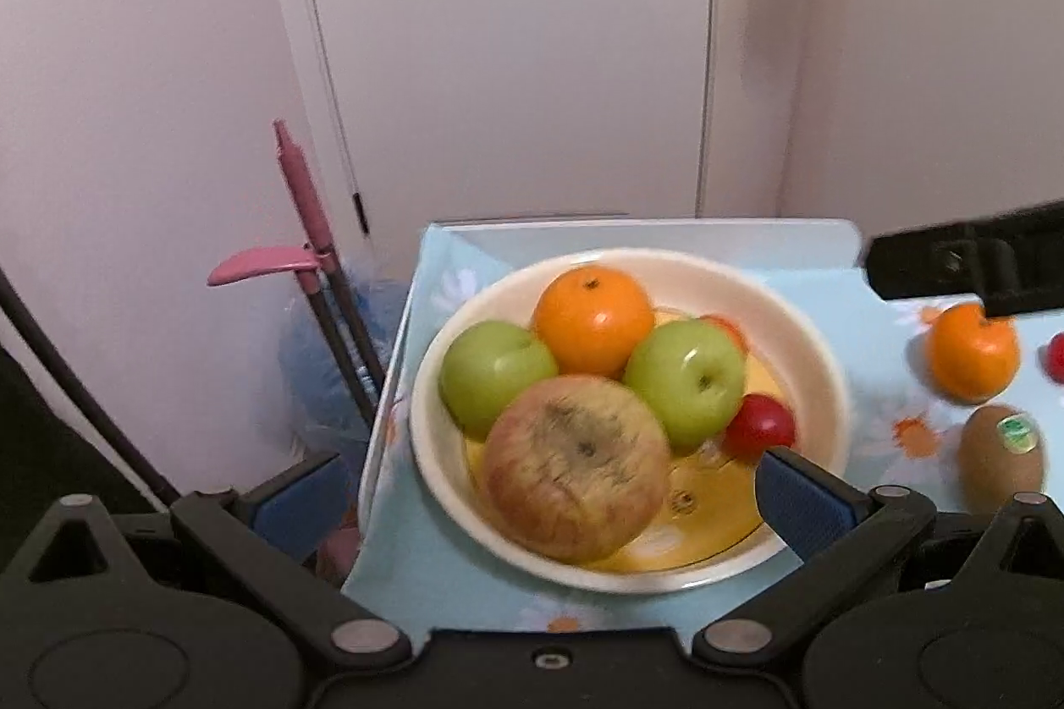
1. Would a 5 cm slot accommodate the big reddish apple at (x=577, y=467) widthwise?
No
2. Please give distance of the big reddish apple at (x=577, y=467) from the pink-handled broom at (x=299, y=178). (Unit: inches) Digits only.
13.8
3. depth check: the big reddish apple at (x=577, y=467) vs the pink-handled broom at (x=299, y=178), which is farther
pink-handled broom
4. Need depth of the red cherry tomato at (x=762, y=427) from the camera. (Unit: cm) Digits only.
26.8
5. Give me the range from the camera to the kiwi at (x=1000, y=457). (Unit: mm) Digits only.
236
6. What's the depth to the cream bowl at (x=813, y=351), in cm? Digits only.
29.6
